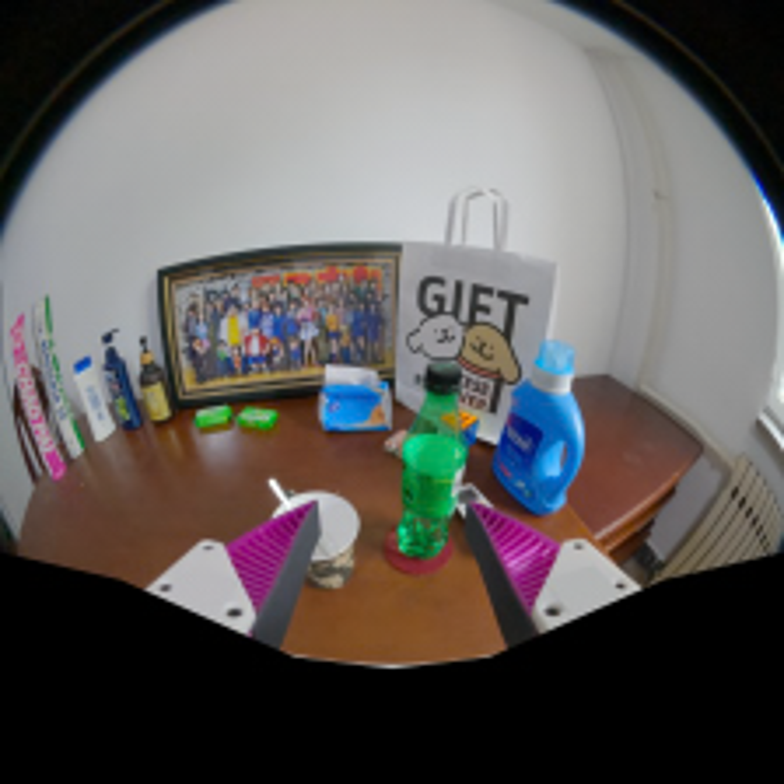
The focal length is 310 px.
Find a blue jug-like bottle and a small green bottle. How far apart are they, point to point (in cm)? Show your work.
Blue jug-like bottle: at (540, 449), depth ≈ 38.4 cm
Small green bottle: at (435, 446), depth ≈ 26.0 cm
Difference in the image plane ≈ 17.1 cm
Depth difference = 38.4 − 26.0 = 12.4 cm
Straight-line distance = √(difference in the image plane² + depth difference²) = √(17.1² + 12.4²) = 21.1 cm
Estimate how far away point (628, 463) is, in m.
0.573
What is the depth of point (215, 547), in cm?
8.8
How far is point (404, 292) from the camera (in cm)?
58.9
